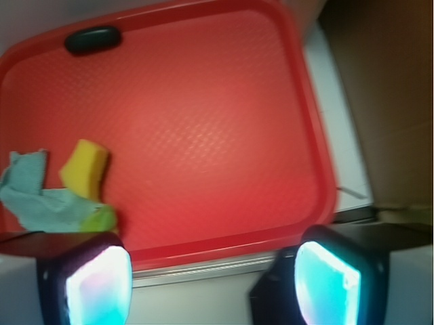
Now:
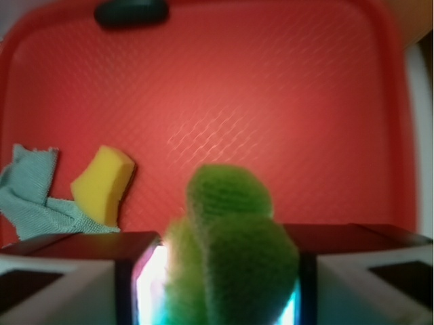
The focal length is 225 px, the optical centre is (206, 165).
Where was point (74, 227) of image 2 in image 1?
[65, 207]
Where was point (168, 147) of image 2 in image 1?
[132, 137]
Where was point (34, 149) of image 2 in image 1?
[27, 152]
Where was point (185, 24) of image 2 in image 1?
[135, 44]
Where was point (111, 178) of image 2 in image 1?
[90, 161]
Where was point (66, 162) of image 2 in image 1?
[54, 160]
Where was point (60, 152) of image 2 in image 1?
[48, 152]
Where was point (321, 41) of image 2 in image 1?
[237, 44]
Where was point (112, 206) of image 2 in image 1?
[93, 184]
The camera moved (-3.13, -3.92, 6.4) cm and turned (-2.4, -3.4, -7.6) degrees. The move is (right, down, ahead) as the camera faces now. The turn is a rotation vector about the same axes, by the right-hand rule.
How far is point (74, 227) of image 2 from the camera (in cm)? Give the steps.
In image 1: (65, 207)
Lens distortion: too large to triangulate
Depth ≈ 19.4 cm
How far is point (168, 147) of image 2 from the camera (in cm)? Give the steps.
In image 1: (132, 137)
Lens distortion: small
Corrected for the turn = (132, 137) rotated by (2.4, 3.4, 7.6) degrees = (151, 119)
Shift in y = 119 − 147 = -28 px
Pixels from centre = 119 − 165 = -46 px
Depth = (focal length × move down − pixels from centre × move ahead) ÷ shift = (225 × (-3.92) − (-46) × 6.4) ÷ (-28) = (-882 − (-294.4)) ÷ (-28) = -587.6 ÷ (-28) = 21.0 cm
